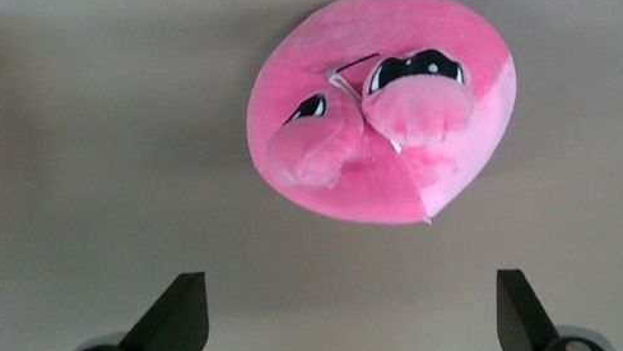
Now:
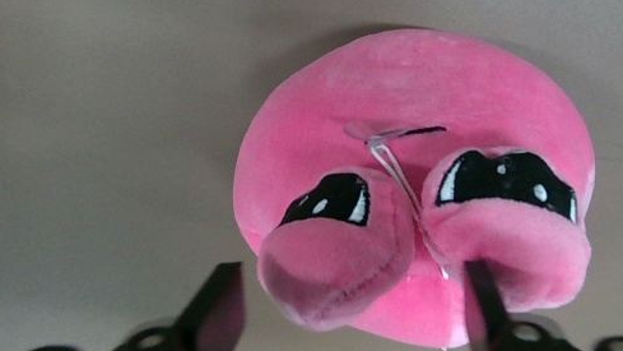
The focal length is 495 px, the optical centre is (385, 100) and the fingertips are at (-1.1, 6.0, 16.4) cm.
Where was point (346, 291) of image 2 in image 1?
[315, 152]
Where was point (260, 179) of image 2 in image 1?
[262, 126]
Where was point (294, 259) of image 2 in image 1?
[282, 145]
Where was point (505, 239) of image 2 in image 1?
[409, 98]
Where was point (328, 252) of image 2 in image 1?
[300, 134]
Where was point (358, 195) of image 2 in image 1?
[318, 102]
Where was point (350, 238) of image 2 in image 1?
[314, 122]
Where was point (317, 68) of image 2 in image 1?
[286, 41]
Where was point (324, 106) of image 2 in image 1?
[294, 63]
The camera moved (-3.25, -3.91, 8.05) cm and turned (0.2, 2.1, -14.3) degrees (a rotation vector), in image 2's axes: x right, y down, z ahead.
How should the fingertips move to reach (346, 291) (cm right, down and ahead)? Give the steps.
Match in image 1: (315, 152)
Lens distortion: small
Without the rotation = (315, 152) rotated by (-0.2, -2.1, 14.3) degrees = (286, 133)
Parallax in y = 133 − 291 = -158 px
Pixels from centre = 133 − 100 = 33 px
Depth = (focal length × move down − pixels from centre × move ahead) ÷ parallax = (495 × (-3.91) − 33 × 8.05) ÷ (-158) = (-1935.45 − 265.65) ÷ (-158) = -2201.1 ÷ (-158) = 13.9 cm
Right of the camera = (x − centre x) × depth ÷ focal length = (346 − 385) × 13.9 ÷ 495 = -1.1 cm
Down from the camera = (y − centre y) × depth ÷ focal length = (291 − 100) × 13.9 ÷ 495 = 5.4 cm
Offset = (right, down, depth) − fingertips = (-1.1, 5.4, 13.9) − (-1.1, 6.0, 16.4) = (0.0, -0.6, -2.5) cm
Between the fingers? yes
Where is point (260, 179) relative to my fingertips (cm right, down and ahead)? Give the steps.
Match in image 1: (262, 126)
Lens distortion: small
Without the rotation = (262, 126) rotated by (-0.2, -2.1, 14.3) degrees = (240, 94)
Parallax in y = 94 − 179 = -85 px
Pixels from centre = 94 − 100 = -6 px
Depth = (focal length × move down − pixels from centre × move ahead) ÷ parallax = (495 × (-3.91) − (-6) × 8.05) ÷ (-85) = (-1935.45 − (-48.3)) ÷ (-85) = -1887.15 ÷ (-85) = 22.2 cm
Right of the camera = (x − centre x) × depth ÷ focal length = (260 − 385) × 22.2 ÷ 495 = -5.6 cm
Down from the camera = (y − centre y) × depth ÷ focal length = (179 − 100) × 22.2 ÷ 495 = 3.5 cm
Offset = (right, down, depth) − fingertips = (-5.6, 3.5, 22.2) − (-1.1, 6.0, 16.4) = (-4.5, -2.5, 5.8) cm
Between the fingers? no
